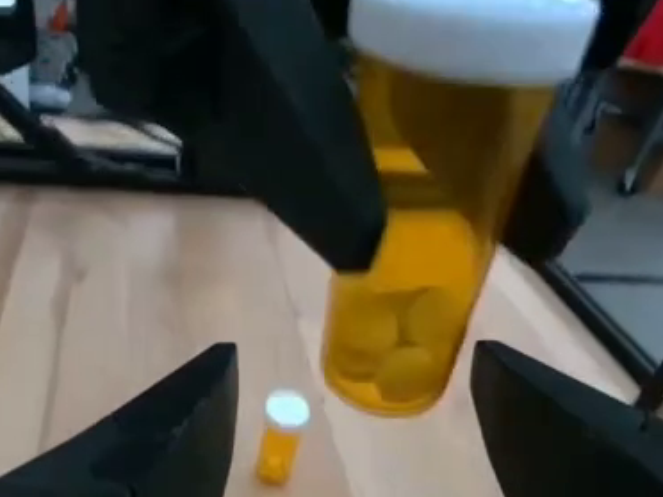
**Question:** What lateral offset separates the white cap at (x=467, y=20) from the gripper's fingertips (centimetres)? Digits only. Positive means right.
**Answer:** 0.6

**Question:** camera to the white cap at (x=467, y=20) distance pls
I need it in centimetres. Digits only.
**Answer:** 5.7

**Question:** In the end effector frame, what up/down move lines me up with the white cap at (x=467, y=20) (centimetres)? Digits only. Positive means up.
**Answer:** 5.8

